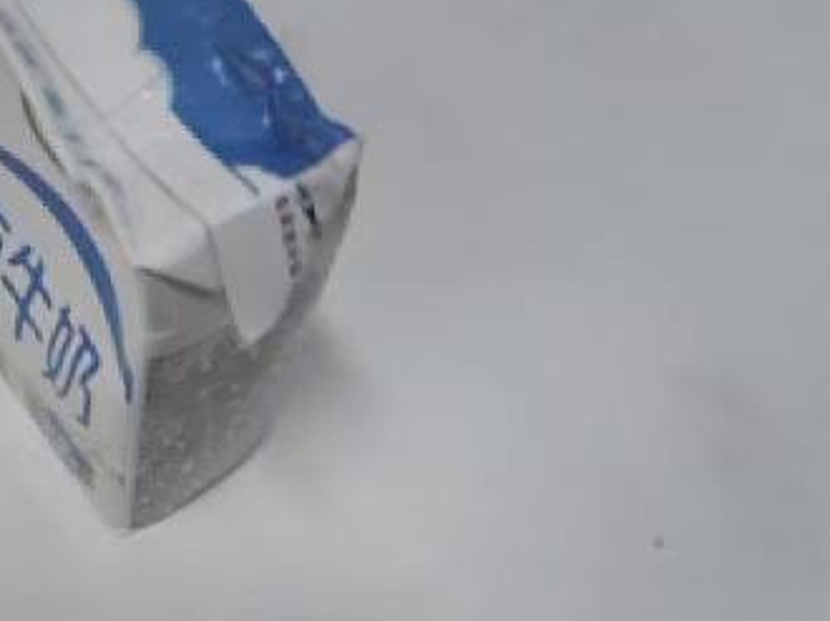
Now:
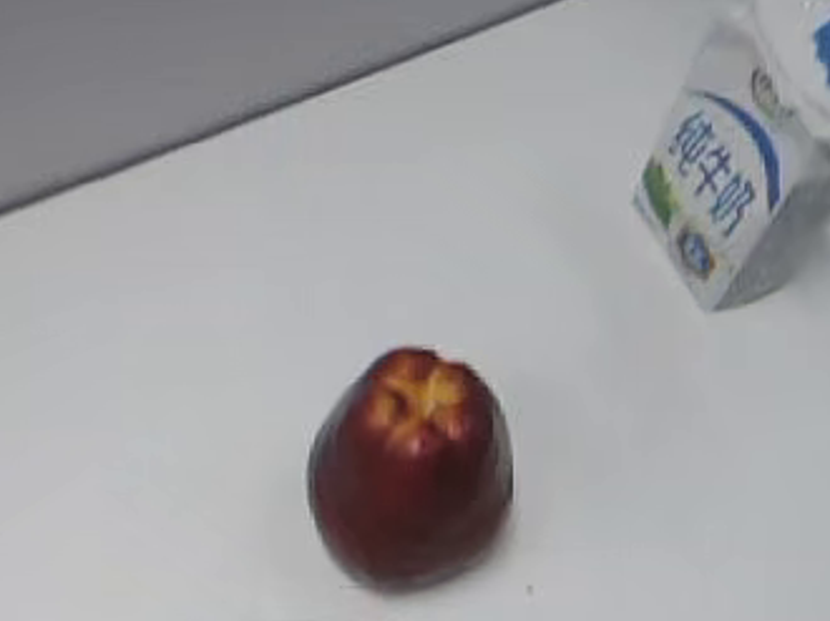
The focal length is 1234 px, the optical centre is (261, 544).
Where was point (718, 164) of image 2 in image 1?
[30, 284]
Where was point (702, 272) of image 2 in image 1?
[81, 473]
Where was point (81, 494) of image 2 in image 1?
out of view
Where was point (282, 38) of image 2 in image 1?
out of view
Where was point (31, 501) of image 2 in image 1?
out of view
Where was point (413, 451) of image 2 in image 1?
out of view
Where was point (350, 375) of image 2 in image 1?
out of view
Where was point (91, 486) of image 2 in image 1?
out of view
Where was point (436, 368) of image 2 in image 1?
out of view
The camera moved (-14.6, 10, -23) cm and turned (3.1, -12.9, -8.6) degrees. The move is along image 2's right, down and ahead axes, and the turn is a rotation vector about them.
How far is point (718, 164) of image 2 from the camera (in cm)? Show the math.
Match in image 1: (30, 284)
Lens distortion: small
Corrected for the turn = (30, 284) rotated by (-3.1, 12.9, 8.6) degrees = (346, 346)
Disparity in x = 346 − 718 = -372 px
Pixels from centre = 346 − 261 = 85 px
Depth = (focal length × move right − pixels from centre × move ahead) ÷ disparity = (1234 × (-14.6) − 85 × (-23)) ÷ (-372) = (-18016.4 − (-1955)) ÷ (-372) = -16061.4 ÷ (-372) = 43.2 cm
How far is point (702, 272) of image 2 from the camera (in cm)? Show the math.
Match in image 1: (81, 473)
Lens distortion: small
Corrected for the turn = (81, 473) rotated by (-3.1, 12.9, 8.6) degrees = (367, 535)
Disparity in x = 367 − 702 = -335 px
Pixels from centre = 367 − 261 = 106 px
Depth = (focal length × move right − pixels from centre × move ahead) ÷ disparity = (1234 × (-14.6) − 106 × (-23)) ÷ (-335) = (-18016.4 − (-2438)) ÷ (-335) = -15578.4 ÷ (-335) = 46.5 cm
